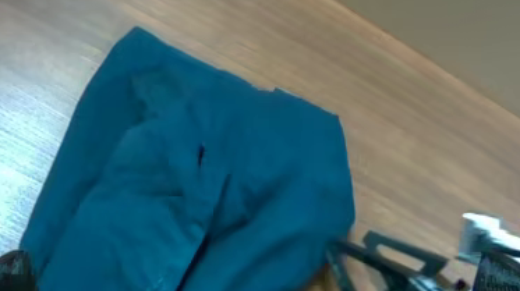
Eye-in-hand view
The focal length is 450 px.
How much more forward travel do the fingers need to be level with the cloth seen at [194, 208]? Answer in a sentence.
Depth-wise, along the approach, the cloth seen at [194, 208] lies in front of the fingers by 28.7 centimeters.
Please report the left/right offset of the cloth seen at [194, 208] from the gripper. Answer in a sentence.
Compared with the fingertips, the cloth seen at [194, 208] sits off to the side by 6.2 centimeters to the left.
